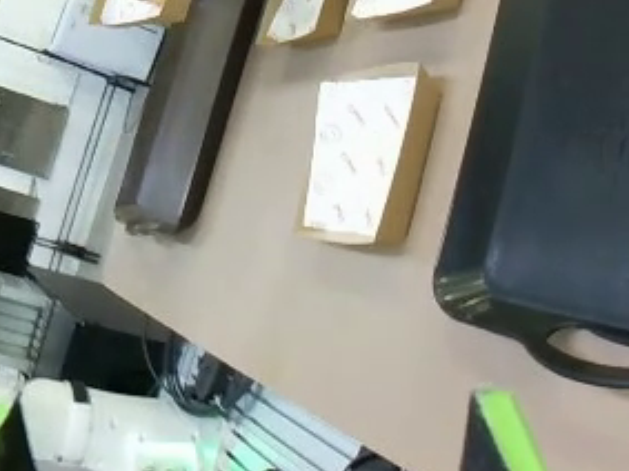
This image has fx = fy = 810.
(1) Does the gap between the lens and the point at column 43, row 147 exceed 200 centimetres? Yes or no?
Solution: Yes
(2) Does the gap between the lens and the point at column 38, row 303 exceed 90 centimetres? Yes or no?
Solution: Yes
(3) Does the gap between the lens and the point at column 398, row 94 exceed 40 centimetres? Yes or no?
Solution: Yes
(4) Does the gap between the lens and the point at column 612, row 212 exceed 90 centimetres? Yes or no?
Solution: No
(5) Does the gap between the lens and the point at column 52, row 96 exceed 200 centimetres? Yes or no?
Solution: Yes
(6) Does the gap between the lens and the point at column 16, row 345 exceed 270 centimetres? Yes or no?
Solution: No
